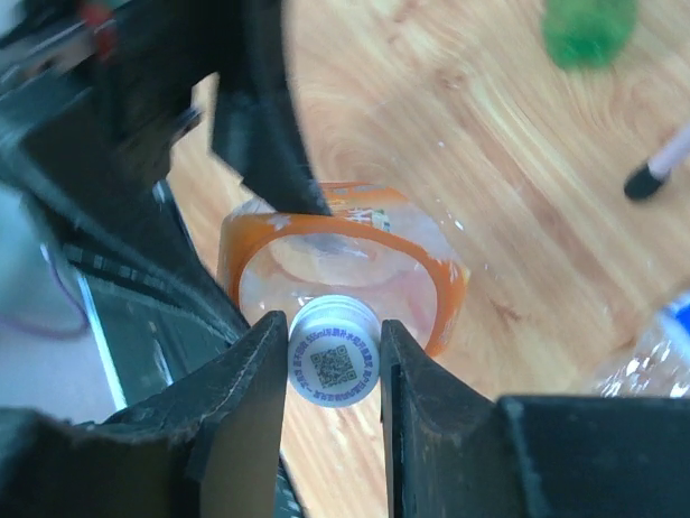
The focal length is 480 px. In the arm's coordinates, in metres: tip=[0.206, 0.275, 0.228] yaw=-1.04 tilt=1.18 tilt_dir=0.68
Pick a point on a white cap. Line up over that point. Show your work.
White cap: pixel (333, 327)
Going straight down, the gripper lands at: (334, 324)
Offset right in the image ~ 0.003 m
Offset up in the image ~ -0.003 m
Image right, in the arm's axes = (cos(yaw), sin(yaw)) = (cos(-1.04), sin(-1.04)) = (0.506, -0.862)
Image up, in the arm's axes = (-sin(yaw), cos(yaw)) = (0.862, 0.506)
Move = offset right * image right + offset up * image up = 0.003 * (0.506, -0.862) + (-0.003) * (0.862, 0.506) = (-0.001, -0.004) m
Goal = tip + move = (0.206, 0.275) + (-0.001, -0.004) = (0.205, 0.271) m
Length of the move = sqrt((-0.001)**2 + (-0.004)**2) = 0.004 m
Lined up already (within 0.02 m)? 0.004 < 0.02, so yes
